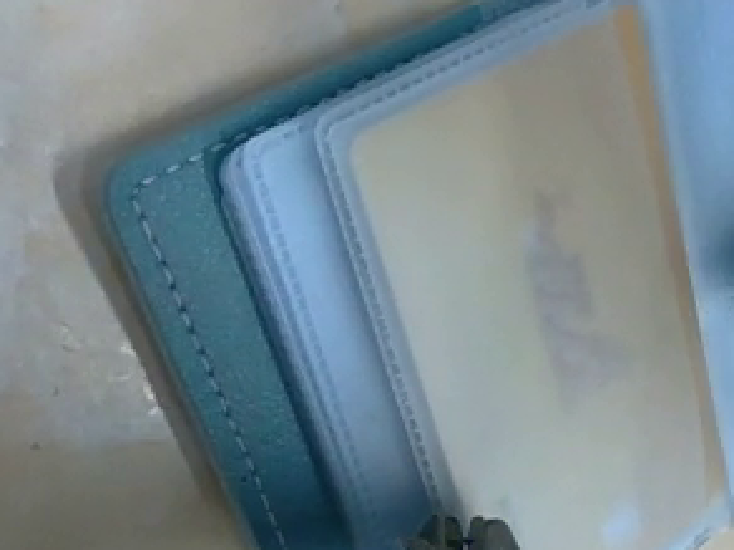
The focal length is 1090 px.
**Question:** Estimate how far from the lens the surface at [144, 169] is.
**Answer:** 0.127 m

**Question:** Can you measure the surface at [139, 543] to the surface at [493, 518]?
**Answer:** 0.049 m

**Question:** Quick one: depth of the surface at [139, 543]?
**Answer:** 0.134 m

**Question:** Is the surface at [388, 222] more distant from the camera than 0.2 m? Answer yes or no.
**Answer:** No

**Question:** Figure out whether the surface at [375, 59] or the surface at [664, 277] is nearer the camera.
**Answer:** The surface at [375, 59]

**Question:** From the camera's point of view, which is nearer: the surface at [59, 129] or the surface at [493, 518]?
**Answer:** The surface at [59, 129]

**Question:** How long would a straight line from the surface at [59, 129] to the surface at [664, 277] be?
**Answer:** 0.092 m

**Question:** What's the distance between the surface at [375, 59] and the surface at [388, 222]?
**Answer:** 0.022 m

